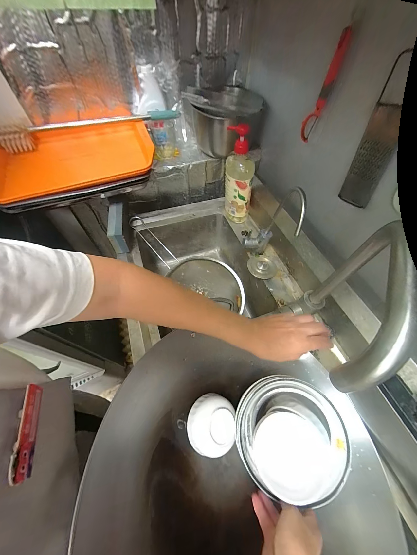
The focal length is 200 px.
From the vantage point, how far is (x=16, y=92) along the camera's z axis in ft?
1.919

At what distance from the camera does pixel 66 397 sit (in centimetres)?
24.0

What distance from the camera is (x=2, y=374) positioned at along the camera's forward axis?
0.178 meters

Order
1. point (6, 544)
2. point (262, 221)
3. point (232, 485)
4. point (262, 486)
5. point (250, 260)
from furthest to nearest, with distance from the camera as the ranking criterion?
point (262, 221), point (250, 260), point (232, 485), point (262, 486), point (6, 544)

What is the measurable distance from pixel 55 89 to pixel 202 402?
993 mm

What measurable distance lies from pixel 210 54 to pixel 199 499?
1286 mm

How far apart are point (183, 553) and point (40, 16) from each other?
1.166 metres

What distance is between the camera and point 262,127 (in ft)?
2.357

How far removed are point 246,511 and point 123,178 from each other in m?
0.780

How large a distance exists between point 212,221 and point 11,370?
0.703 m

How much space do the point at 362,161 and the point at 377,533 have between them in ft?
2.249

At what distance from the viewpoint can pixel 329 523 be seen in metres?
0.368

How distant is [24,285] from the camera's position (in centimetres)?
17.2

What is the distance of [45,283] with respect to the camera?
0.184 metres

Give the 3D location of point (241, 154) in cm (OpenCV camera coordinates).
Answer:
(9.2, -34.0, 54.9)

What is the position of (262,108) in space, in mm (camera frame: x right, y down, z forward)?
(172, -535, 630)

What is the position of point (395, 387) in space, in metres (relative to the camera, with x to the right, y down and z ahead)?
(0.307, 0.181, 0.328)

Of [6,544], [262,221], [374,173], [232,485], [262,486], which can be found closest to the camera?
[6,544]

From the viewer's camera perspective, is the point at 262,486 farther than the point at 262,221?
No

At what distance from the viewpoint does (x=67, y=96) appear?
0.652m

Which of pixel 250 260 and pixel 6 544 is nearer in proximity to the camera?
pixel 6 544

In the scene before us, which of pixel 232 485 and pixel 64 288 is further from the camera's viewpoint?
pixel 232 485

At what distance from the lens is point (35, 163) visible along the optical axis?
636 millimetres
